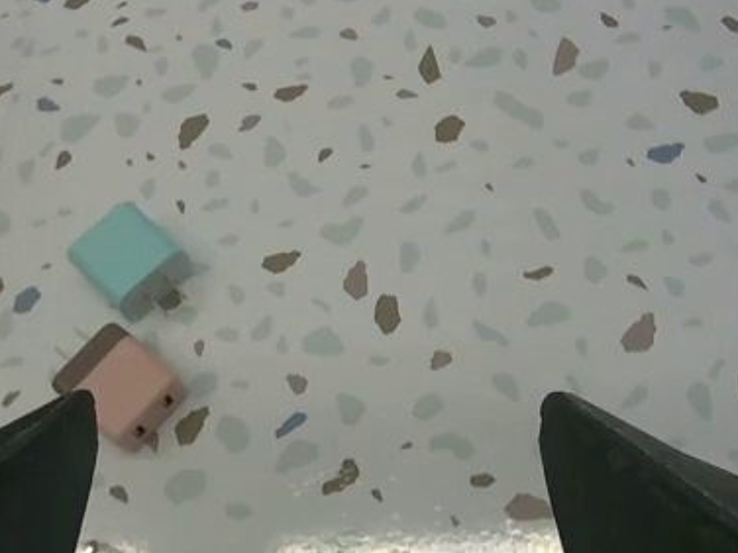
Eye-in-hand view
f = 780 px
1. Is the teal plug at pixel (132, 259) closer to the right or left edge of the photo?
left
2. Would you be wrong to say the teal plug is in neither the centre nor the left of the picture?
yes
